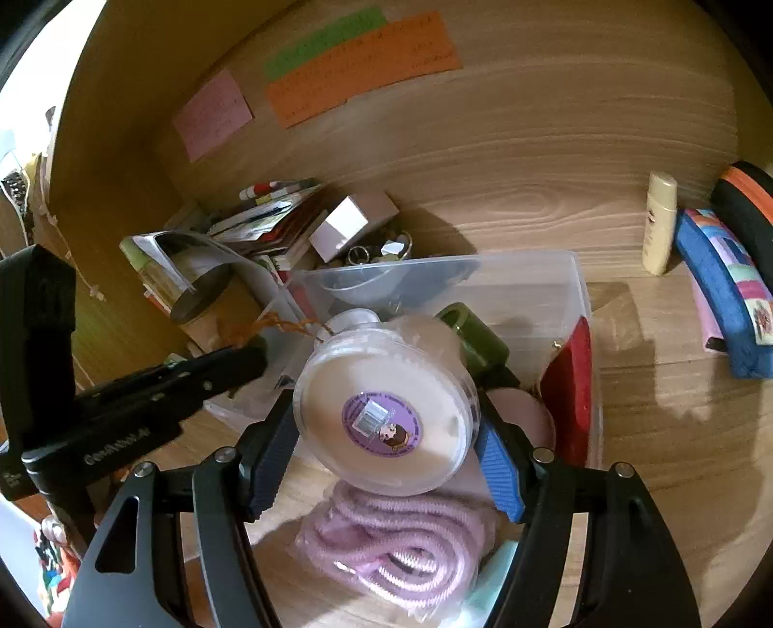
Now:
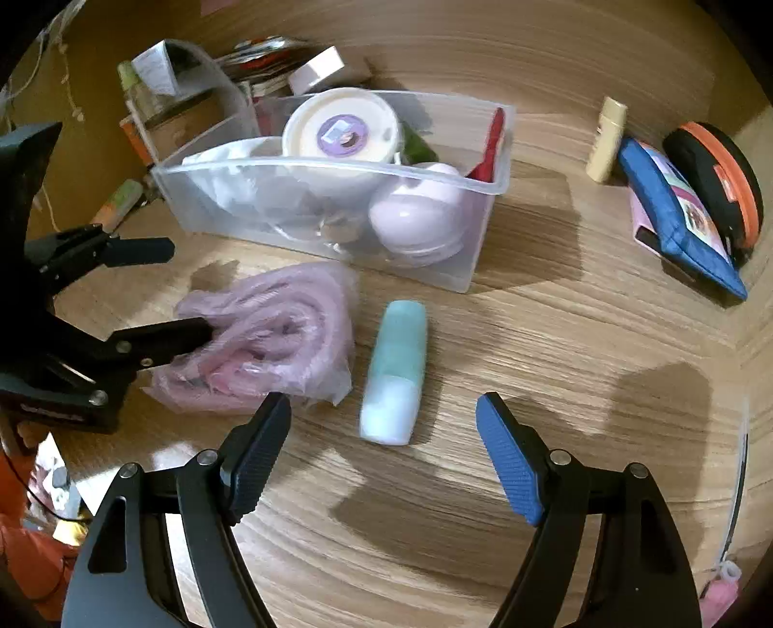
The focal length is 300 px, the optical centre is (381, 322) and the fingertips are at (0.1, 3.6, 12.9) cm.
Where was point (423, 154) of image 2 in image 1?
[494, 356]
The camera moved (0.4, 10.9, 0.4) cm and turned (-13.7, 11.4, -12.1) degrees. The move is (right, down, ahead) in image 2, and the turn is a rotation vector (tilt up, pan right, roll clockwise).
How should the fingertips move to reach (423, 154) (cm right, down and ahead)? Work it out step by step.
Same point in image 1: (494, 356)
Lens distortion: too large to triangulate
Depth ≈ 19.5 cm
Right of the camera ≈ 3.1 cm
Down from the camera ≈ -12.4 cm
From the fingertips = (right, down, depth) - fingertips = (3.1, -12.4, 19.5) - (0.1, 3.6, 12.9) = (3.0, -16.0, 6.6) cm
Would the fingertips close on that exact spot? no
